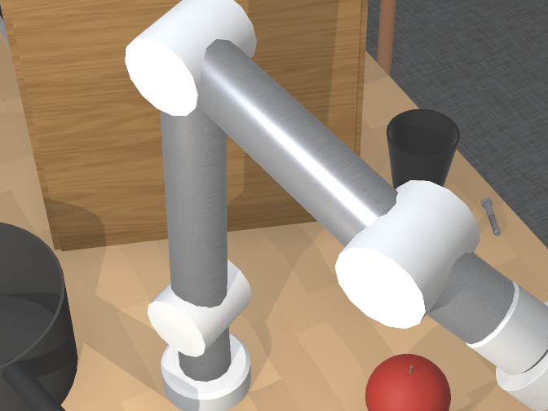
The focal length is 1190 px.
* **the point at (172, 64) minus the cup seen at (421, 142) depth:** -0.53 metres.
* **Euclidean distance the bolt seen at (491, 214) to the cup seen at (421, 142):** 0.12 metres.
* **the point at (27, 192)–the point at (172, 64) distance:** 0.59 metres.
